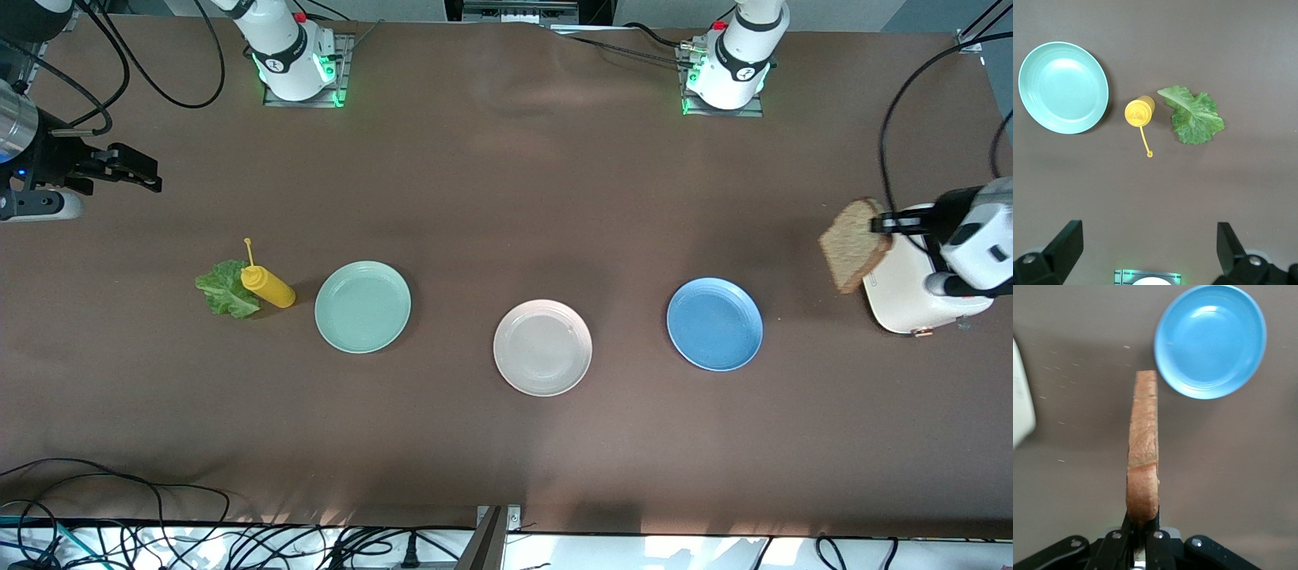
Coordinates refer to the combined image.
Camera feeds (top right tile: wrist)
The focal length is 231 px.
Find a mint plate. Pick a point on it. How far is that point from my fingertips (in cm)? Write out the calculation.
Where the fingertips would meet: pixel (1151, 227), depth ~ 16.4 cm
Mint plate: pixel (1062, 87), depth ~ 52.4 cm
Forward = object depth - fingertip depth = 52.4 - 16.4 = 36.0 cm
Right of the fingertips ~ -22.9 cm
Down from the fingertips ~ -18.8 cm
Straight-line distance = sqrt(forward**2 + right**2 + down**2) = sqrt(36.0**2 + (-22.9)**2 + (-18.8)**2) = 46.6 cm
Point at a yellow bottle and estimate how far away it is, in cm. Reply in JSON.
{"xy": [1139, 112], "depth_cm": 39.1}
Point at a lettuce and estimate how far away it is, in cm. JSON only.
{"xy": [1194, 114], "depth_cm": 52.4}
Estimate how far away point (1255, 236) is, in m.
0.635
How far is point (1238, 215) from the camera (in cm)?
61.7
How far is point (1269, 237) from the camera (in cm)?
63.6
